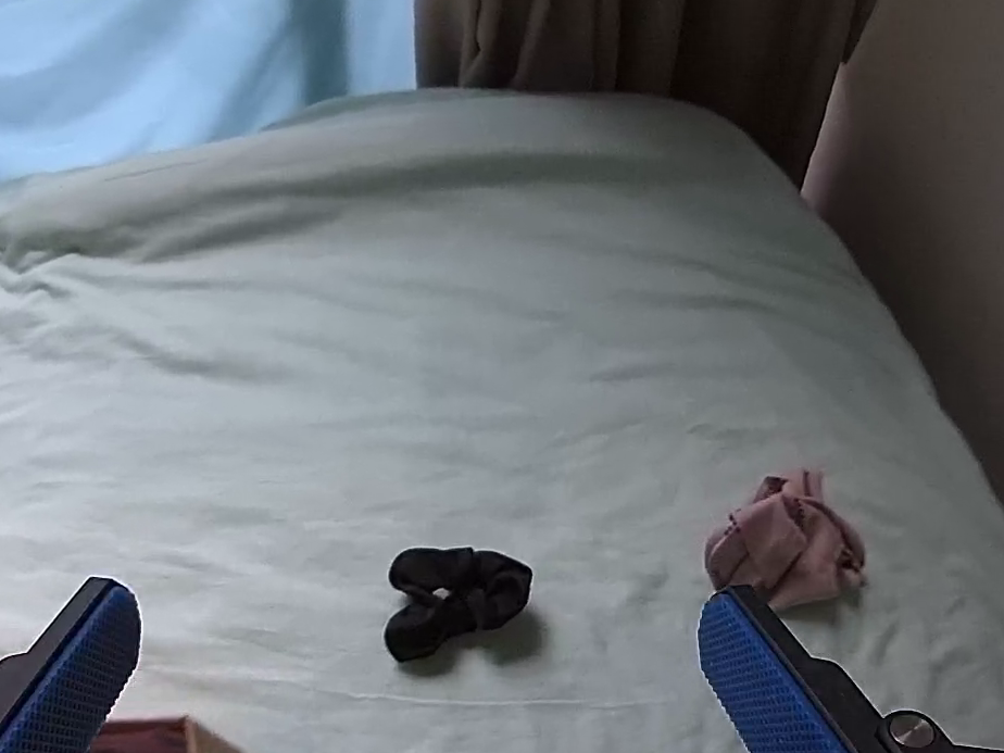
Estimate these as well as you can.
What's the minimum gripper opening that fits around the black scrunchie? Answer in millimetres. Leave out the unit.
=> 66
